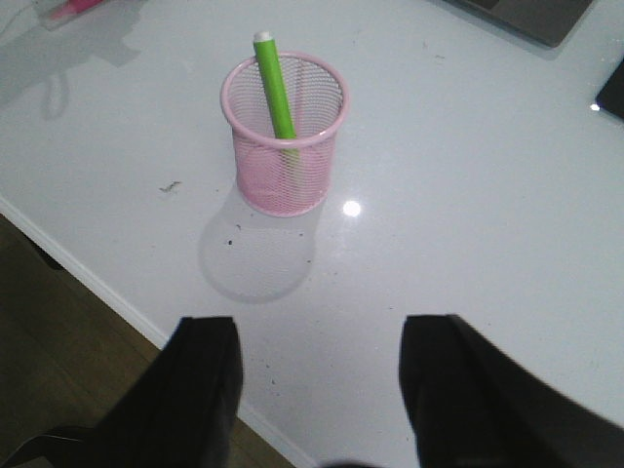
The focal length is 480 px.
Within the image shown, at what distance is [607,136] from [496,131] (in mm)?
109

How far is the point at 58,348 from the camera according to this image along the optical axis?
110.0 cm

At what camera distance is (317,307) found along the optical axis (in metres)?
0.363

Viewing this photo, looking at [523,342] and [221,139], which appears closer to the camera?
[523,342]

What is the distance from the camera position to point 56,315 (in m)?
1.137

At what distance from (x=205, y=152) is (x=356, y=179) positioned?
0.449 feet

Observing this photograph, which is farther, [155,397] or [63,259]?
[63,259]

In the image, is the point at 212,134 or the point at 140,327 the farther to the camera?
the point at 212,134

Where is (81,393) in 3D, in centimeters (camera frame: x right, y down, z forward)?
(-49.6, 37.2, 105.6)

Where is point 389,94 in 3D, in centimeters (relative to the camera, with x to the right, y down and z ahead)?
(8.0, -12.8, 47.9)

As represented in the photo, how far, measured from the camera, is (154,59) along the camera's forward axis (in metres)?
0.483

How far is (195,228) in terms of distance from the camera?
390 mm

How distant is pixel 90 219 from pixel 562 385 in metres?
0.378

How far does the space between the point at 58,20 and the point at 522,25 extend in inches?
19.43

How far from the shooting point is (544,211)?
420 mm

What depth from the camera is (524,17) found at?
538 mm

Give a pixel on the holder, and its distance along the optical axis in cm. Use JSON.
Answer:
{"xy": [285, 180], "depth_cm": 35.8}

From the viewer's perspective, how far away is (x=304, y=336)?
0.352 metres
